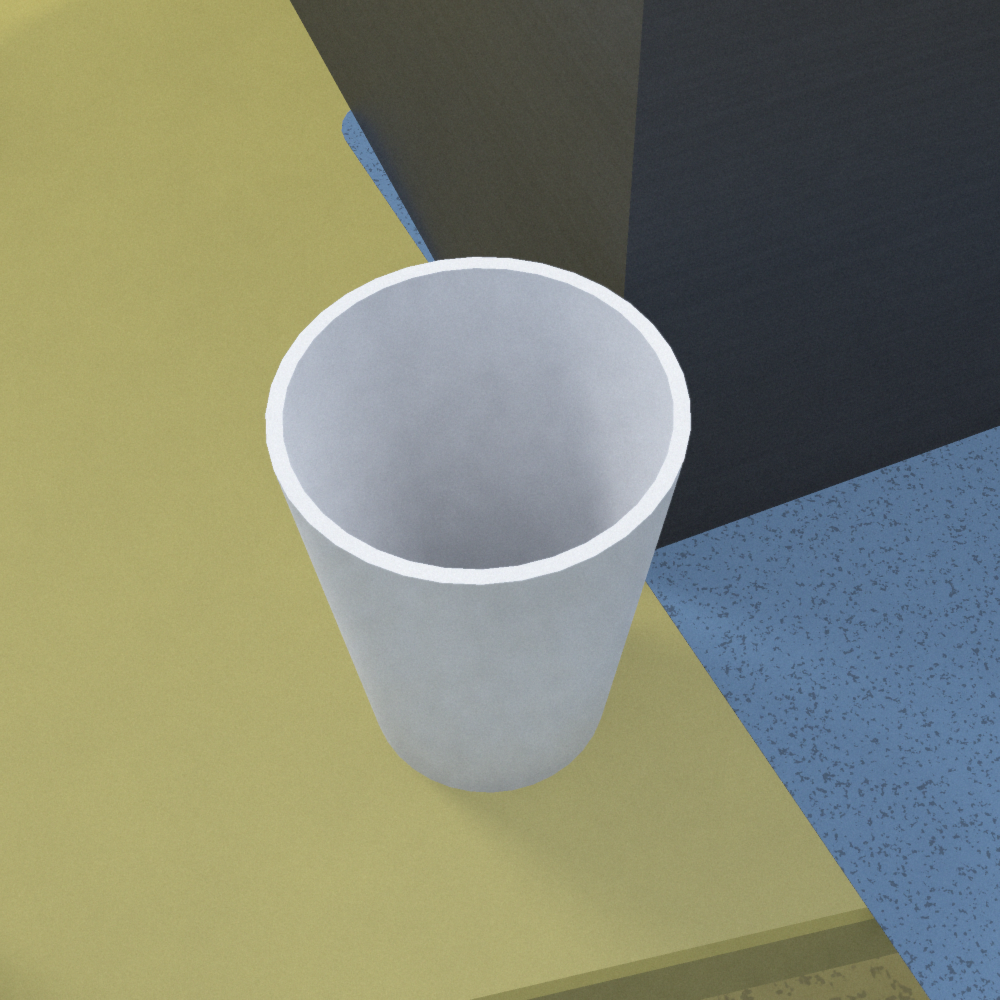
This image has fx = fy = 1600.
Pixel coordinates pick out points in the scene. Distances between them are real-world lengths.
The spot at pixel (232, 771) and the spot at pixel (897, 169) sit about 191 mm from each other.
The cup @ (481, 474) and the spot at pixel (76, 954) sit about 131 mm from each other.
The spot at pixel (4, 638) and the spot at pixel (460, 560) sit about 110 mm from each other.
The spot at pixel (648, 857) and the spot at pixel (662, 357) sit about 113 mm from each other.
In this image, the depth of the cup @ (481, 474) is roughly 350 mm.
